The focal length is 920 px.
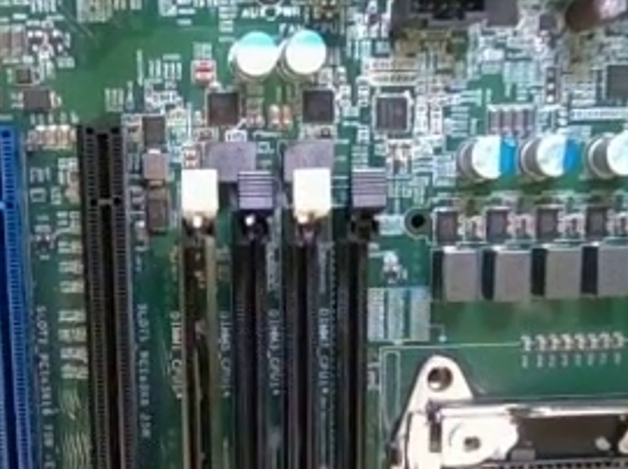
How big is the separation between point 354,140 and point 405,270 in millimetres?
28

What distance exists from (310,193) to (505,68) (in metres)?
0.052

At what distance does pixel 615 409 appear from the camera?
0.196 m

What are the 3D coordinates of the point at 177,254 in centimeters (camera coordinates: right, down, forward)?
(-2.7, 0.4, 18.4)

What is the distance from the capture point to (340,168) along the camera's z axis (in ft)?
0.627

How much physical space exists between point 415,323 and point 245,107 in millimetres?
56

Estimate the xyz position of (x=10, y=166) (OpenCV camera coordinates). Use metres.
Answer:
(-0.057, -0.013, 0.171)

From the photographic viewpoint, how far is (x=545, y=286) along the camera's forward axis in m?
0.193

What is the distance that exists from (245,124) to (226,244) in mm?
24

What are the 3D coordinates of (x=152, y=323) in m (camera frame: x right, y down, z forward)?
(-0.033, 0.018, 0.185)

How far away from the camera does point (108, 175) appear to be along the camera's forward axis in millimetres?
175

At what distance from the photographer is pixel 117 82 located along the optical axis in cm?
18.3

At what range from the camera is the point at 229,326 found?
0.613 feet

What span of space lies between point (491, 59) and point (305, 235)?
0.052 meters

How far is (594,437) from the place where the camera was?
202 mm

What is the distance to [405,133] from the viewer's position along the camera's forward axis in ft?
0.634

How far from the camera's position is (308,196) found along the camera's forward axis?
17.1 centimetres
